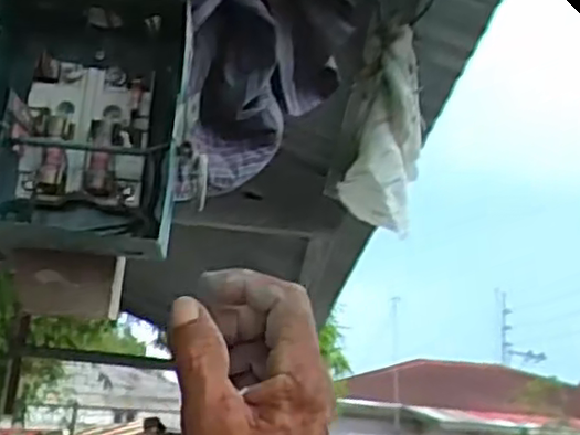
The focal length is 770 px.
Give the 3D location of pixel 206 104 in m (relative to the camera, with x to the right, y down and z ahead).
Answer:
(-0.072, -0.097, 0.659)

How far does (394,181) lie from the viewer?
3.455ft

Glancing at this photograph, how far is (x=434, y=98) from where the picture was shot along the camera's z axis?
149.7 centimetres

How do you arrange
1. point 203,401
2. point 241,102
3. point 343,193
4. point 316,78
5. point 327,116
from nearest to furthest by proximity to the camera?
point 203,401, point 241,102, point 316,78, point 343,193, point 327,116

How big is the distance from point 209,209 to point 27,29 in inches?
56.66

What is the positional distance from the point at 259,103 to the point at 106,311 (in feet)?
0.753

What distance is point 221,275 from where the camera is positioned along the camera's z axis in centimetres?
38.6

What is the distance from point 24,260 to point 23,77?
0.139 metres

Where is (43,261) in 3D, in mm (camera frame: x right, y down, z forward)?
(-175, 31, 548)

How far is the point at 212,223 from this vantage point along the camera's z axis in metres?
2.065

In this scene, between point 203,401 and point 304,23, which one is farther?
point 304,23

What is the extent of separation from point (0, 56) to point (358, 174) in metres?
0.592

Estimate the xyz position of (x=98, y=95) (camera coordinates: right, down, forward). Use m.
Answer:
(-0.138, -0.088, 0.556)

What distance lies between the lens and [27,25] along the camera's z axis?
572 millimetres

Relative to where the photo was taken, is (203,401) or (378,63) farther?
(378,63)

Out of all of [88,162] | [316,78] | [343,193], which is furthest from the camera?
[343,193]

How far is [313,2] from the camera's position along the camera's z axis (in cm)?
71.0

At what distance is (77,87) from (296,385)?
0.309 metres

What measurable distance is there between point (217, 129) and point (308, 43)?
130 millimetres

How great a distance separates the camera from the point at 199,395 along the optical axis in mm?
342

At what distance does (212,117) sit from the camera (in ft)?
2.156

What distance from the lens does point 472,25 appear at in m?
1.291

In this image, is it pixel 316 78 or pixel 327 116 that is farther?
pixel 327 116
